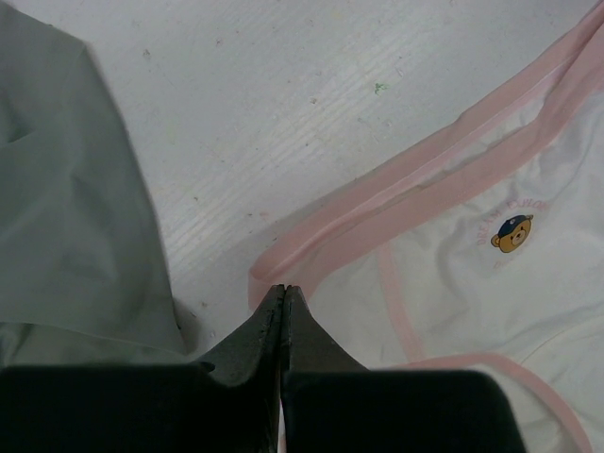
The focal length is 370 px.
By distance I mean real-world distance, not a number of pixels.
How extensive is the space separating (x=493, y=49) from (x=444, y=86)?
0.030m

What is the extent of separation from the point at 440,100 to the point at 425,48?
26 mm

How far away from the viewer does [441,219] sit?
190 mm

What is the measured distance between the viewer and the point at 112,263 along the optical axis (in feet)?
0.555

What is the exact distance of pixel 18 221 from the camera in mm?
166

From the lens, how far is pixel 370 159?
0.185 meters

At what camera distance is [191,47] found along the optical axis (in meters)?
0.175

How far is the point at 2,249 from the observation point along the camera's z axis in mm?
162

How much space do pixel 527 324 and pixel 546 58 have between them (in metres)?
0.138

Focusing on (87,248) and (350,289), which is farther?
(350,289)

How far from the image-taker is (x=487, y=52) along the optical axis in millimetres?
181

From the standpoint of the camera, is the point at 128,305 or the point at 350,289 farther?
the point at 350,289

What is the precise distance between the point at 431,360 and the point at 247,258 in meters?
0.113

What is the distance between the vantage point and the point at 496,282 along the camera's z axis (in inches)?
7.64

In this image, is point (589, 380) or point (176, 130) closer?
point (176, 130)

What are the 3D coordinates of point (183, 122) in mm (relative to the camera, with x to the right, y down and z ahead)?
(-61, -52, 179)

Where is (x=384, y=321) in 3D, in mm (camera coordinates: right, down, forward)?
(41, 49, 195)

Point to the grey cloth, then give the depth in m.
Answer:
(66, 208), 0.168 m
